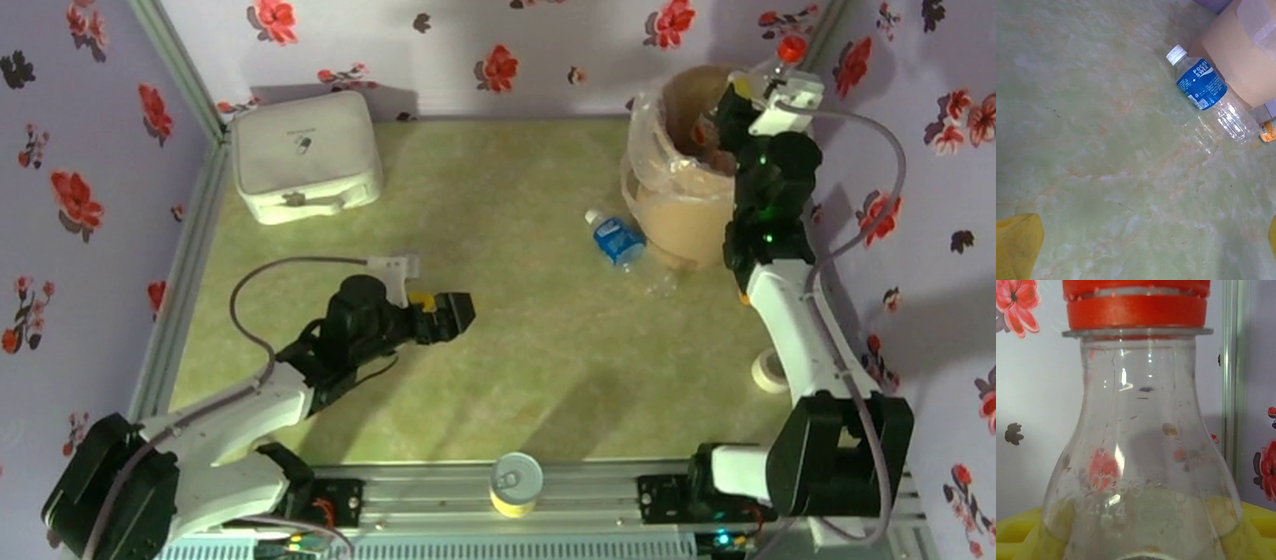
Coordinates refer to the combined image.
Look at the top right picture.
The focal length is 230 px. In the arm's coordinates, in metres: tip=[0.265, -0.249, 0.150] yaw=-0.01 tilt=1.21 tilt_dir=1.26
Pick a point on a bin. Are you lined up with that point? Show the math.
Bin: pixel (1240, 58)
Where the gripper would land if lowered vertically: (1052, 249)
Gap right in the image ≈ 0.197 m
Gap up in the image ≈ 0.299 m
Image right, in the arm's axes = (cos(yaw), sin(yaw)) = (cos(-0.01), sin(-0.01)) = (1.000, -0.010)
Image up, in the arm's axes = (-sin(yaw), cos(yaw)) = (0.010, 1.000)
Move = gap right × image right + gap up × image up = 0.197 × (1.000, -0.010) + 0.299 × (0.010, 1.000) = (0.200, 0.297) m
Target = tip + move = (0.265, -0.249) + (0.200, 0.297) = (0.465, 0.048) m
Length of the move = √(0.200² + 0.297²) = 0.358 m
Lined up (within 0.02 m)? 0.358 ≥ 0.02, so no
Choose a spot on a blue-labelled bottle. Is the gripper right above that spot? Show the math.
Blue-labelled bottle: pixel (1203, 84)
Where the gripper would land if lowered vertically: (1052, 249)
Gap right in the image ≈ 0.157 m
Gap up in the image ≈ 0.253 m
Image right, in the arm's axes = (cos(yaw), sin(yaw)) = (cos(-0.01), sin(-0.01)) = (1.000, -0.010)
Image up, in the arm's axes = (-sin(yaw), cos(yaw)) = (0.010, 1.000)
Move = gap right × image right + gap up × image up = 0.157 × (1.000, -0.010) + 0.253 × (0.010, 1.000) = (0.160, 0.251) m
Target = tip + move = (0.265, -0.249) + (0.160, 0.251) = (0.425, 0.002) m
Length of the move = √(0.160² + 0.251²) = 0.298 m
Lined up (within 0.02 m)? 0.298 ≥ 0.02, so no
